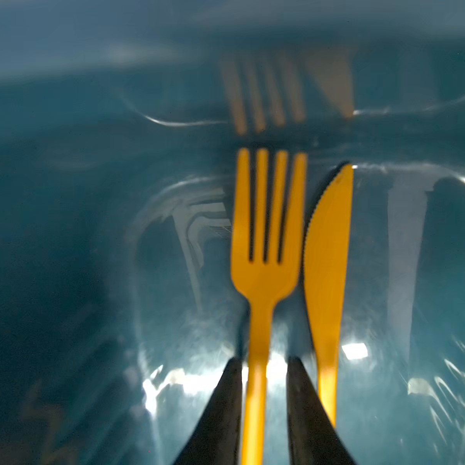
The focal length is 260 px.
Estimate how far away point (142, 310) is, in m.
0.09
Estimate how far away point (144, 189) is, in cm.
8.1
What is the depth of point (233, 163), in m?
0.08
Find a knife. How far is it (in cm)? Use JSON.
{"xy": [328, 261], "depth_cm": 8.7}
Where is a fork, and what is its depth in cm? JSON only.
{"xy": [265, 257], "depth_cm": 8.5}
